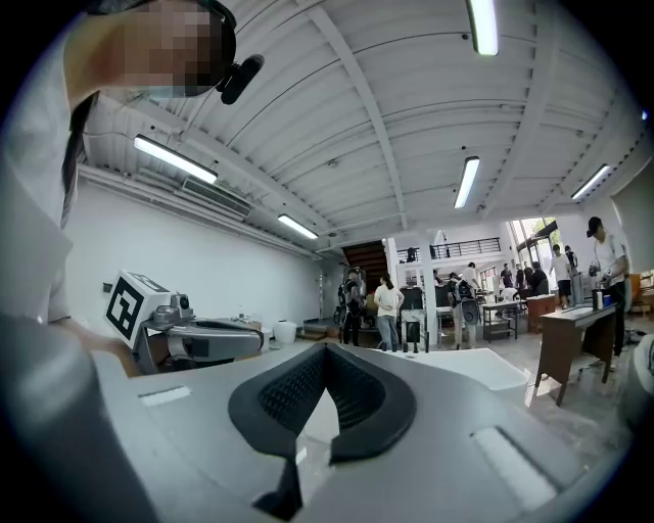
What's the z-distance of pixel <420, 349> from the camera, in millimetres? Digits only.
2513
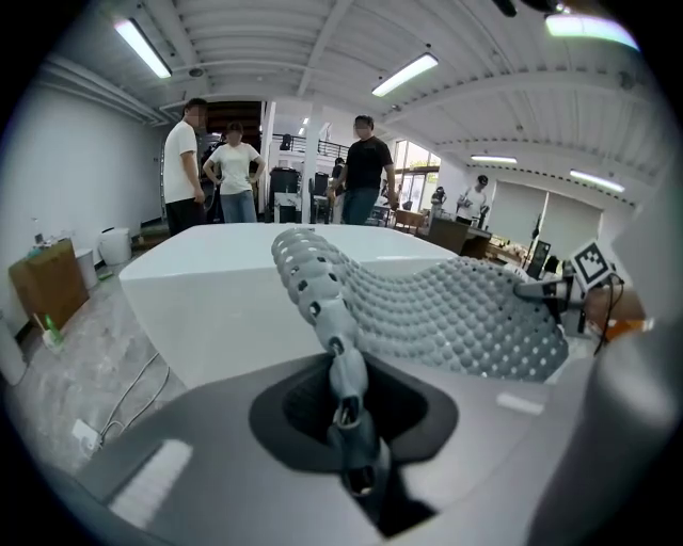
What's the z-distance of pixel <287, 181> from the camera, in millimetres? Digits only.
2804
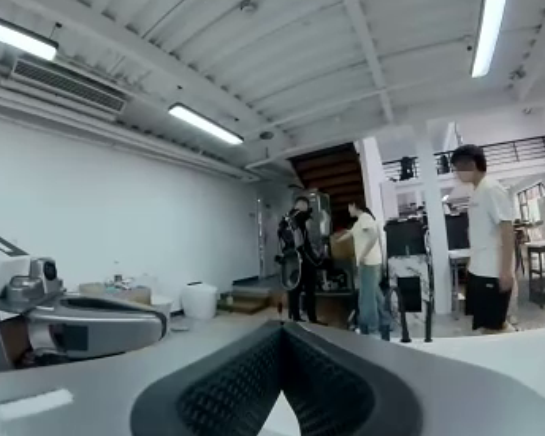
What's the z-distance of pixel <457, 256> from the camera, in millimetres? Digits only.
2471
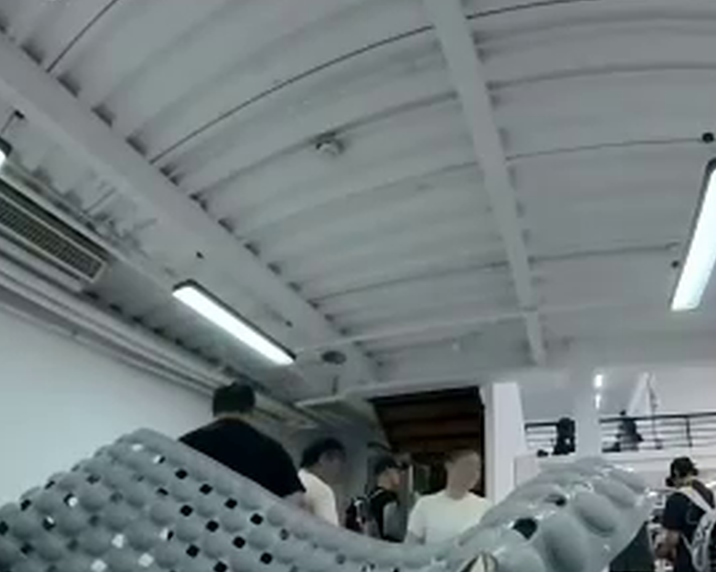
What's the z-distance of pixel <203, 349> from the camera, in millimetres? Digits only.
3981
